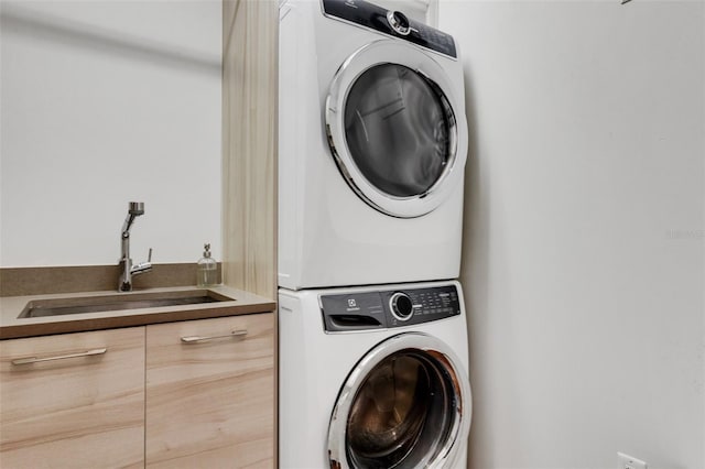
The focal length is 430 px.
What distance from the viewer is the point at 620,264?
3.99 feet

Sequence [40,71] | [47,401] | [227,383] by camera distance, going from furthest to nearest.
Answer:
[40,71]
[227,383]
[47,401]

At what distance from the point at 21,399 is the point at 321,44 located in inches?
47.1

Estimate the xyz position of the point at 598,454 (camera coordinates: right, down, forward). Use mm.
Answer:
(727, 649, 1264)

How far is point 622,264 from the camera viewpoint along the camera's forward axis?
1211mm

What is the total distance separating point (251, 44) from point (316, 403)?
126 centimetres

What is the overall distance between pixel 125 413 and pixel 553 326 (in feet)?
4.25

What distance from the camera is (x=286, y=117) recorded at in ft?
4.36

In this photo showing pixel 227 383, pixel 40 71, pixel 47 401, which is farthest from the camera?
pixel 40 71

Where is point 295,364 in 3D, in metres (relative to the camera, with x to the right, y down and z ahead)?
(-0.17, 0.39, 1.29)

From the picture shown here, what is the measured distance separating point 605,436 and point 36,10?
2401mm

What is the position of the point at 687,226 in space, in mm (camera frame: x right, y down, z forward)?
(842, -21, 1074)

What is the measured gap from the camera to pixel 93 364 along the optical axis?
1082 millimetres

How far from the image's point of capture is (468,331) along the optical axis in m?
1.70

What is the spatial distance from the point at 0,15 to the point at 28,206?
69cm

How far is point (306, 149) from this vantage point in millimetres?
1252

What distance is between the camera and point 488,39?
164 cm

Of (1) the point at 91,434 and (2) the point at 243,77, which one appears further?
(2) the point at 243,77

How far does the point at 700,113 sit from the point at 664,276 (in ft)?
1.36

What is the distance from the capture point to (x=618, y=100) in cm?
122

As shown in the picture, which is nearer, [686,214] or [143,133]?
[686,214]

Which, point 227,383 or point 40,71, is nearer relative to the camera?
point 227,383

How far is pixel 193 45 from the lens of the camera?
1875 mm
